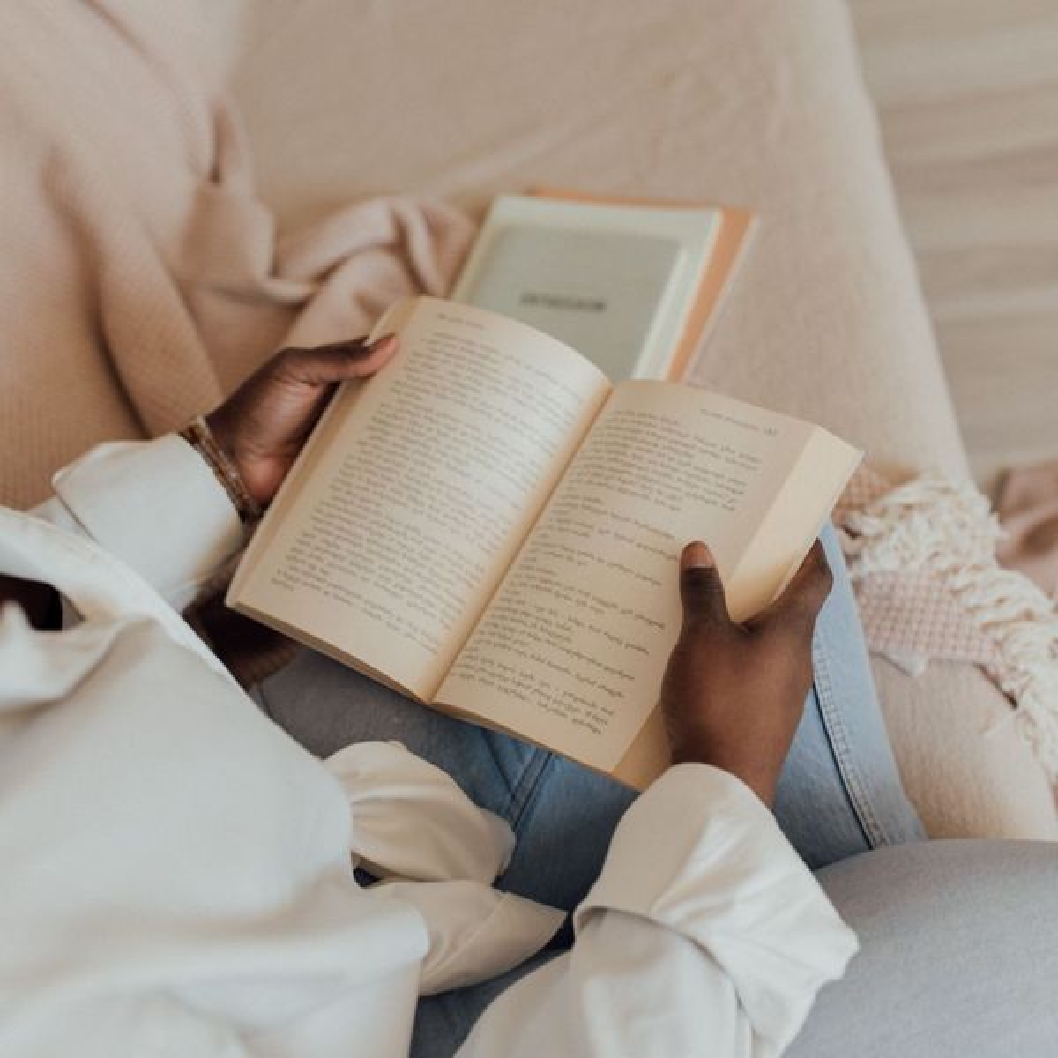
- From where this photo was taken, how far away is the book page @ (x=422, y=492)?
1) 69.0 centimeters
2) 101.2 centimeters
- 2) 101.2 centimeters
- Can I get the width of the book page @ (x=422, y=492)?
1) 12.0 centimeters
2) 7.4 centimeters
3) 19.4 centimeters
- 1) 12.0 centimeters
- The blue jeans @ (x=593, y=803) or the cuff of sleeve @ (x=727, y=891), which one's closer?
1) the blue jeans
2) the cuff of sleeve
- 2) the cuff of sleeve
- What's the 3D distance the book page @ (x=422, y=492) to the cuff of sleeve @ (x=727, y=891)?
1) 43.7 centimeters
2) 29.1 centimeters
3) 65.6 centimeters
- 2) 29.1 centimeters
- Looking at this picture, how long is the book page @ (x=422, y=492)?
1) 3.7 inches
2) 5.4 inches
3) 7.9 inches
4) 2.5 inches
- 3) 7.9 inches
